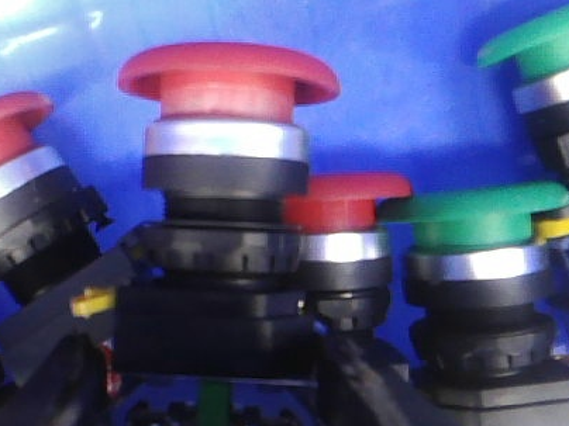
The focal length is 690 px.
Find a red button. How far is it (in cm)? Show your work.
Position in the image: (255, 82)
Opposite edges: (119, 76), (338, 85)
Size in the image = sqrt((338 - 119)**2 + (85 - 76)**2) = 219 px
Physical size ~ 3.7 cm
Depth = focal length * physical size / size in the image = 690 * 3.7 / 219 = 11.7 cm
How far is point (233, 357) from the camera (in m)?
0.111
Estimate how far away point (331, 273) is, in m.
0.136
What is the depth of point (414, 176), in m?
0.168
